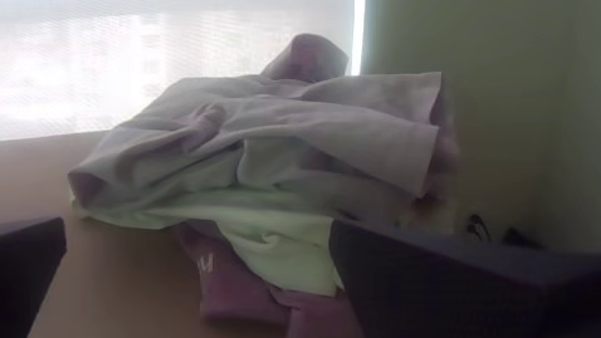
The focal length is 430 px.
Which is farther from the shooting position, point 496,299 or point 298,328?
point 298,328

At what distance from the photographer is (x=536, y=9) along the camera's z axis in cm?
109.1

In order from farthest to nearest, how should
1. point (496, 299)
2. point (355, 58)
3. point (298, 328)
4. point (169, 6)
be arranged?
point (355, 58) > point (169, 6) > point (298, 328) > point (496, 299)

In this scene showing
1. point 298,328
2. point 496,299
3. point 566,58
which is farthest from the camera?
point 566,58

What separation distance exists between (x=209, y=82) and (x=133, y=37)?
381mm

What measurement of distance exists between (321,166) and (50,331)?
192 mm

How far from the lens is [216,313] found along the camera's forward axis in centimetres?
25.1

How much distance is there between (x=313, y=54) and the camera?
396 mm

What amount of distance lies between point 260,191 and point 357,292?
0.168m

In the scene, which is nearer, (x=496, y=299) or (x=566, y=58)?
(x=496, y=299)

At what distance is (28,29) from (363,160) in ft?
2.090

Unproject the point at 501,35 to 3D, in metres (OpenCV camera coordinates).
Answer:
(0.566, -0.336, 1.055)

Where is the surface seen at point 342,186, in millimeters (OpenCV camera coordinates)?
(24, 10, 241)

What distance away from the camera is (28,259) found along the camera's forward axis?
77 mm

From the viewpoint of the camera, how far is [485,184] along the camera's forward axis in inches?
50.63

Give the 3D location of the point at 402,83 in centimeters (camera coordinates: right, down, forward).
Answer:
(8.7, -6.8, 34.7)

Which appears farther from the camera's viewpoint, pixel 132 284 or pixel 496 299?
pixel 132 284

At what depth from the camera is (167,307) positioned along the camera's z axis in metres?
0.261

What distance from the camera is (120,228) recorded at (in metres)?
0.332

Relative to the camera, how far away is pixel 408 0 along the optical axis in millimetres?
861

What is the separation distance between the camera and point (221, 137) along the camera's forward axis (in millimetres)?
268

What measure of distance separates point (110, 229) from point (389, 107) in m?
0.243

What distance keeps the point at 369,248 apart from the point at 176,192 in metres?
0.216
